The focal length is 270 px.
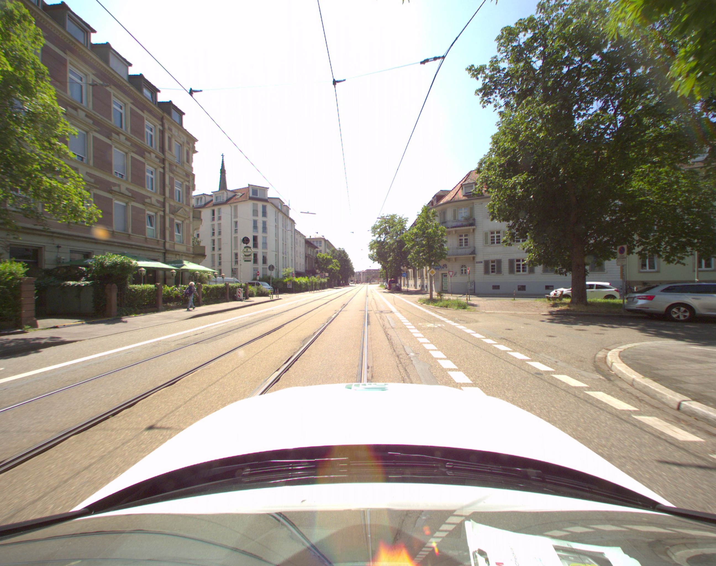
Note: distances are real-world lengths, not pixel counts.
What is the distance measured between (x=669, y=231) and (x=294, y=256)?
58471mm

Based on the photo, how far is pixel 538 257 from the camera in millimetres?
15852

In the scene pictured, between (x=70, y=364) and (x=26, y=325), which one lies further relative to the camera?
(x=26, y=325)

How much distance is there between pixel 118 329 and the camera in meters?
10.1

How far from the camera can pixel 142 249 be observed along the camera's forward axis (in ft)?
66.1

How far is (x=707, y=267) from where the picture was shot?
23.3 metres

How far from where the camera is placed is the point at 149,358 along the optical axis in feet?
18.9

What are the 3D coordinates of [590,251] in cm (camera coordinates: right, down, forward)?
(1221, -158, 1441)

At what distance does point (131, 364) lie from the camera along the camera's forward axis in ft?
17.6

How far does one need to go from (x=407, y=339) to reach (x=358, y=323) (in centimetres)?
327

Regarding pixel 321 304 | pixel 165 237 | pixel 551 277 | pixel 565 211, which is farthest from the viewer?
pixel 551 277

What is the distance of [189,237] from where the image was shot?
25.6m

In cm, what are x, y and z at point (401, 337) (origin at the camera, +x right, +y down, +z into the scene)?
(106, 154, 742)

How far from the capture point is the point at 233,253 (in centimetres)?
4629

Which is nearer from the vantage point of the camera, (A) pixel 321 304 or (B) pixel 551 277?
(A) pixel 321 304

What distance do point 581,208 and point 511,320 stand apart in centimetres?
699

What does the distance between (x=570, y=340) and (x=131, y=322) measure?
1594 centimetres

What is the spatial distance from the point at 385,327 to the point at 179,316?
1048 centimetres

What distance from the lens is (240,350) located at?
6.29 meters

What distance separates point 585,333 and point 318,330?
8065 mm

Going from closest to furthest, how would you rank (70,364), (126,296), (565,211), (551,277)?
1. (70,364)
2. (126,296)
3. (565,211)
4. (551,277)

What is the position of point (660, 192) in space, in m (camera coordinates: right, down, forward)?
(13.41, -3.97, 12.09)

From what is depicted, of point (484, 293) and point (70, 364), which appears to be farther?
point (484, 293)
